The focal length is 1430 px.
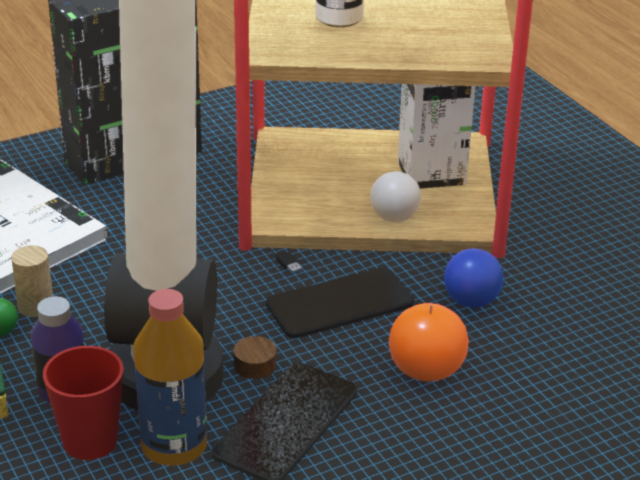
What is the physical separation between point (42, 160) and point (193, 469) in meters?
0.582

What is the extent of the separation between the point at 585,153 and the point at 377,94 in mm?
294

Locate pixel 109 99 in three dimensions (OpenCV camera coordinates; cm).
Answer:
(-24.5, -16.4, 166.8)

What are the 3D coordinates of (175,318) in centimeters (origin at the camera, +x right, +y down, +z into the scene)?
(-12.6, 6.8, 124.7)

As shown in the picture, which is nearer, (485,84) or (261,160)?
(485,84)

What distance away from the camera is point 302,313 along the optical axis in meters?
1.499

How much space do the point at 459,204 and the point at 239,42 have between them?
1.163ft

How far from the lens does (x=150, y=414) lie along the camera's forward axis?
1.291 m

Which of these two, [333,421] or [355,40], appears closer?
[333,421]

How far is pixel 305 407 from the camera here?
1378mm

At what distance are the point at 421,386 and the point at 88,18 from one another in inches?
22.13

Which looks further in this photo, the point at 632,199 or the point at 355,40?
the point at 632,199

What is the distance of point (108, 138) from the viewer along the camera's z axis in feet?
5.560

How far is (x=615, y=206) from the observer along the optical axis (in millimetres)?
1692

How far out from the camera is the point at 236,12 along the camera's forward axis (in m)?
1.440

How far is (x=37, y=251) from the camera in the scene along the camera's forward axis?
4.868 ft

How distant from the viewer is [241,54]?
1465 mm
